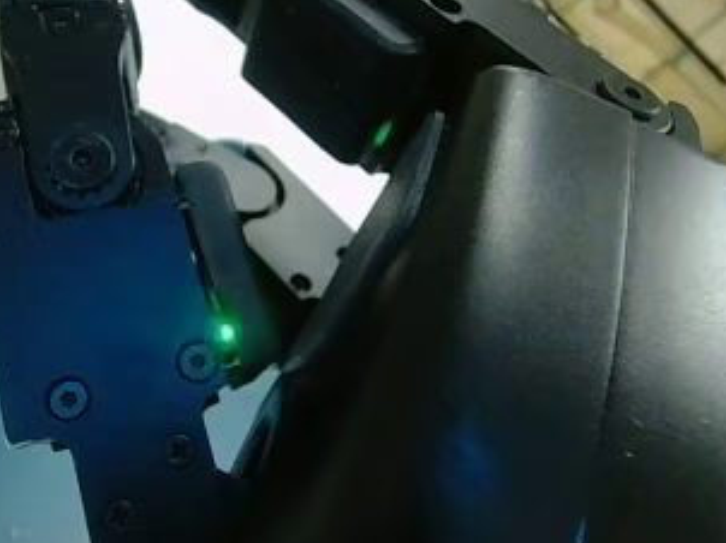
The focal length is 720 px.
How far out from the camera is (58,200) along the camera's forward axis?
0.072 metres

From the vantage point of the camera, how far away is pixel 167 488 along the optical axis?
0.240 feet

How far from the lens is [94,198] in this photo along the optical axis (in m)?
0.073

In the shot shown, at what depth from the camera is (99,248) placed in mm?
73

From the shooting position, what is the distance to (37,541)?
6.99 inches

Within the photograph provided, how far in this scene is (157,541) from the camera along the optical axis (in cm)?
7.3

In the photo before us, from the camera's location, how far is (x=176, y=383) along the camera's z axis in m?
0.074
